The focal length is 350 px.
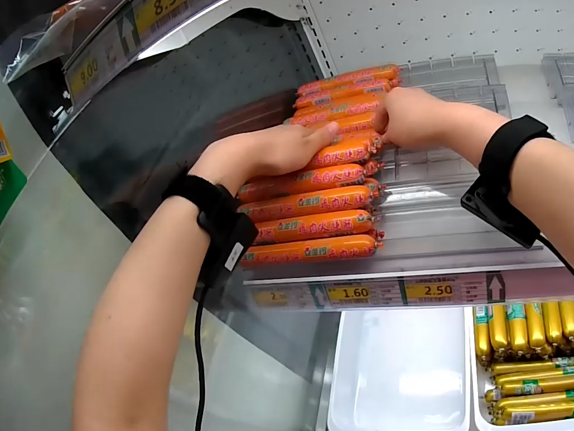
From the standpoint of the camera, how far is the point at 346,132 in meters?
0.424

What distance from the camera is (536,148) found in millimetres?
167

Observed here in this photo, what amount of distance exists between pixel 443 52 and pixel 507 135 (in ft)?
1.497

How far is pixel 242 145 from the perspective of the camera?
278mm

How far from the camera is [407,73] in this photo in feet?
1.626

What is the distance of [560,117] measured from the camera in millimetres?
359

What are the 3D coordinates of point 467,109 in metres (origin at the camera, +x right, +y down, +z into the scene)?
(0.124, -0.083, 0.219)

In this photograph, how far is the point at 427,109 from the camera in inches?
9.95

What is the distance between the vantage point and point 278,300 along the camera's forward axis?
379 mm

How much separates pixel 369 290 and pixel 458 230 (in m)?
0.103

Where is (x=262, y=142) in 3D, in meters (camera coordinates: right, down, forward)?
(-0.023, -0.062, 0.292)

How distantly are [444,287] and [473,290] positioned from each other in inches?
1.05

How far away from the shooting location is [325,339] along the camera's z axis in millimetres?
600

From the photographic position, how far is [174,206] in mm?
235

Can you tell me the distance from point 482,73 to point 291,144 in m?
0.332

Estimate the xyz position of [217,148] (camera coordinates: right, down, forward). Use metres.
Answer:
(-0.059, -0.055, 0.278)
